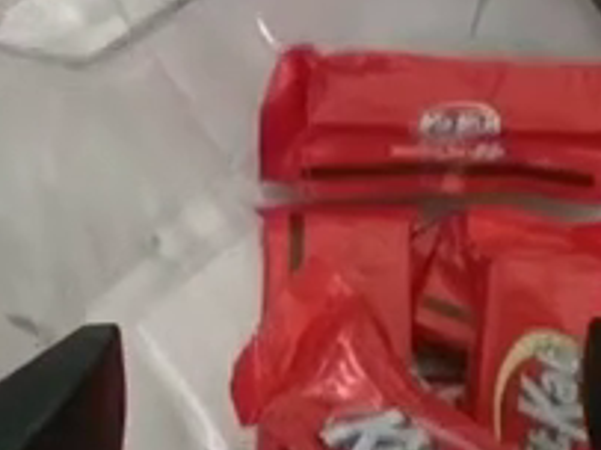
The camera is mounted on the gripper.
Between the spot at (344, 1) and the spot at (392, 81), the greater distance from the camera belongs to the spot at (344, 1).
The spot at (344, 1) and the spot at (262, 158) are 0.056 meters apart.
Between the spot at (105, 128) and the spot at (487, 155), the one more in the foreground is the spot at (487, 155).
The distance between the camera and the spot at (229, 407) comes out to 0.221 meters.
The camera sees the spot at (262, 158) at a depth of 0.222 meters.
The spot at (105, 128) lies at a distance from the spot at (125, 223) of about 0.026 meters.
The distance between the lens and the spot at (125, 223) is 0.234 meters.
